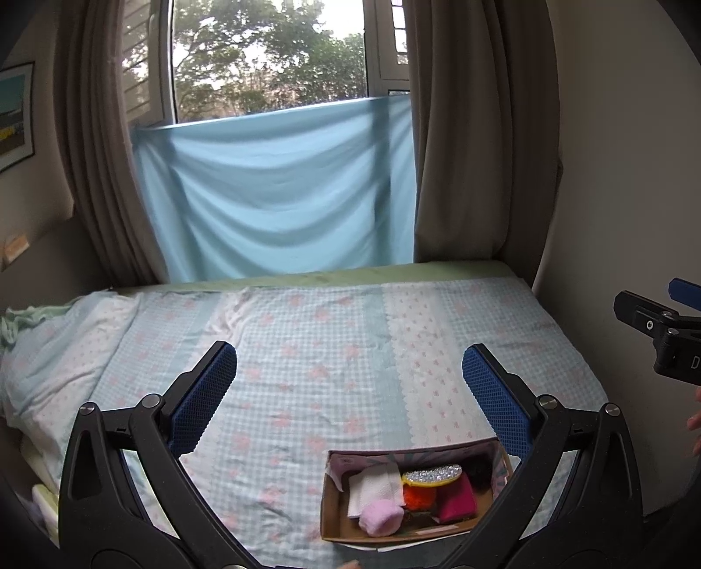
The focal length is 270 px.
Question: Work out whether pixel column 344, row 64 or pixel column 490, row 69 is the more distant one.
Answer: pixel column 344, row 64

Question: How far would I have to move to get from pixel column 468, row 214 to pixel column 126, row 240 in a straight line (centimetres)?
Answer: 143.5

Question: How much farther from the camera is pixel column 126, row 240 than pixel column 387, row 362 (centimetres)?
Answer: 23.6

Question: Depth-wise, which is further back, pixel column 391, row 454 or pixel column 468, row 214?
Answer: pixel column 468, row 214

Question: Say the depth of pixel column 157, row 182. (Unit: centimetres)
Answer: 97.2

